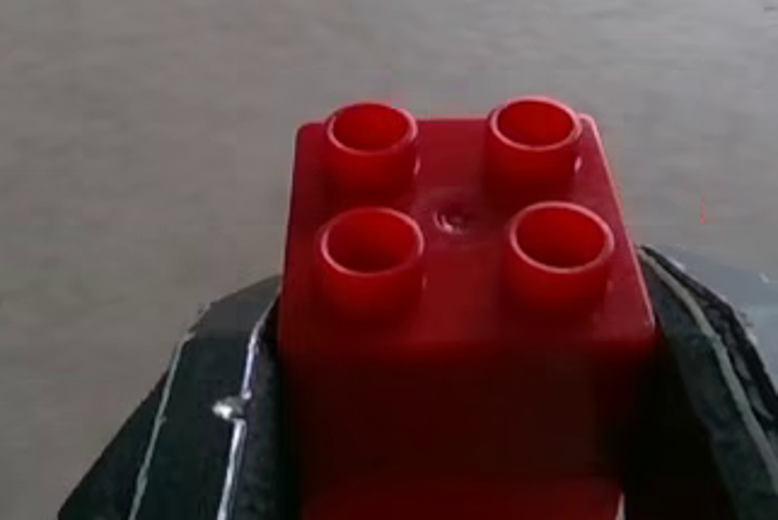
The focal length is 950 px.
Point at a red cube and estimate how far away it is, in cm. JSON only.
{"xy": [469, 337], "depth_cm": 7.6}
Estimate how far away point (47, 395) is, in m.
0.114
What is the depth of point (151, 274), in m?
0.128
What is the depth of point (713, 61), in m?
0.156
